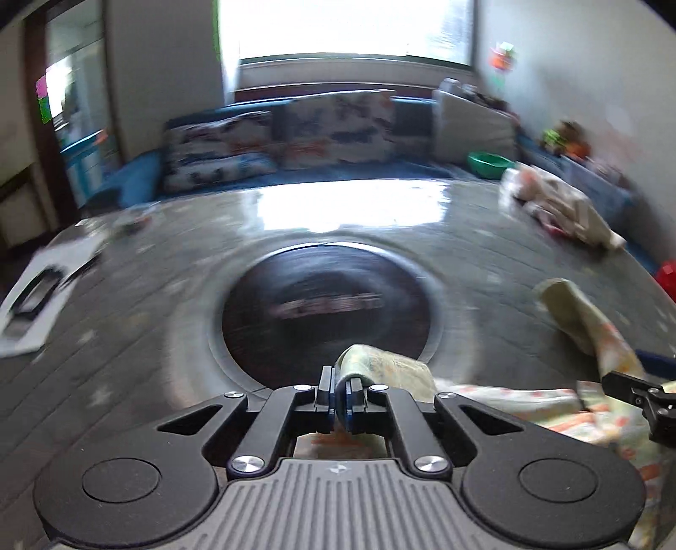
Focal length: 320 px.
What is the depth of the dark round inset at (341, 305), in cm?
34.0
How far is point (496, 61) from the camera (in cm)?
154.6
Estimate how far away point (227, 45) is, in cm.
142.0
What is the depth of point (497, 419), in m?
0.077
